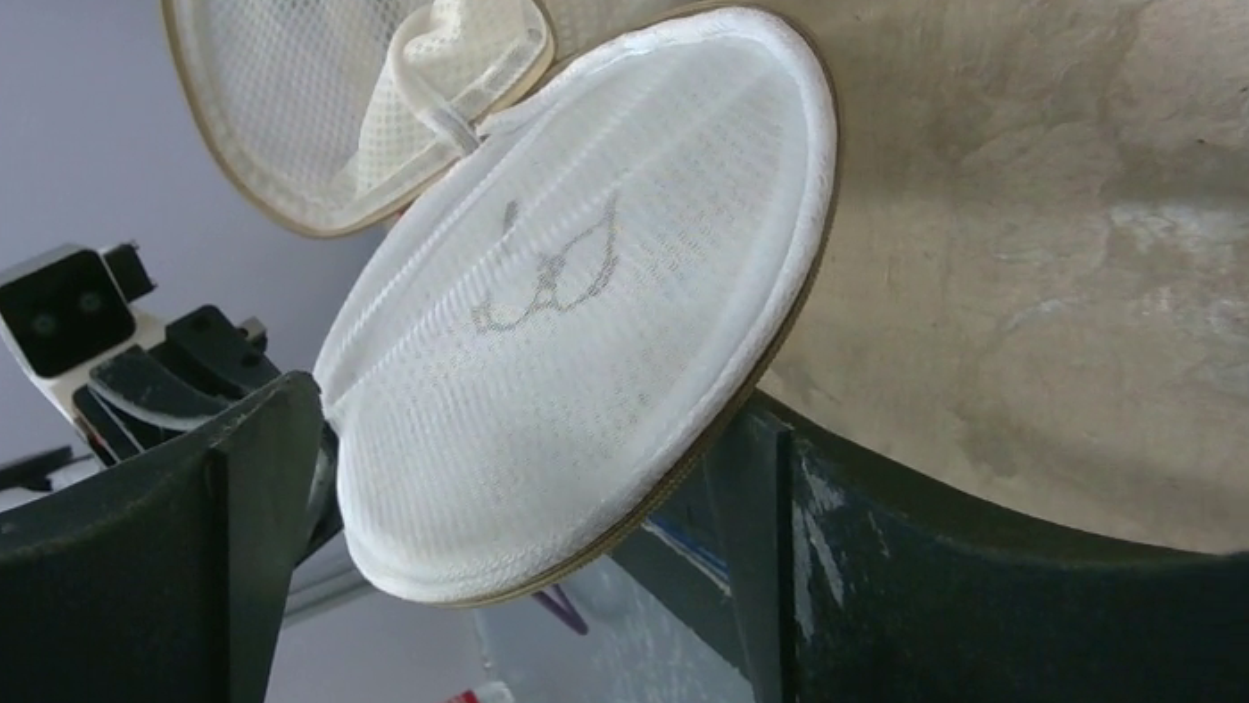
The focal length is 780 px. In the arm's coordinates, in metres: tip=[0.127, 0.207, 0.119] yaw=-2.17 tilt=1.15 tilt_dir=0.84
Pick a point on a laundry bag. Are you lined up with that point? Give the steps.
Laundry bag: pixel (520, 454)
Where the gripper would land if lowered straight down: (940, 233)
Gap right in the picture ≈ 0.010 m, after correcting for the viewing angle (in raw pixels, the point is left of the landing spot)
Gap up in the picture ≈ -0.006 m
Picture right, in the arm's axes = (cos(yaw), sin(yaw)) = (cos(-2.17), sin(-2.17)) = (-0.564, -0.826)
Picture up, in the arm's axes = (-sin(yaw), cos(yaw)) = (0.826, -0.564)
Move = gap right × picture right + gap up × picture up = 0.010 × (-0.564, -0.826) + (-0.006) × (0.826, -0.564) = (-0.011, -0.005) m
Goal = tip + move = (0.127, 0.207) + (-0.011, -0.005) = (0.116, 0.202) m
Distance to move = √((-0.011)² + (-0.005)²) = 0.012 m
Lined up (within 0.02 m)? 0.012 < 0.02, so yes
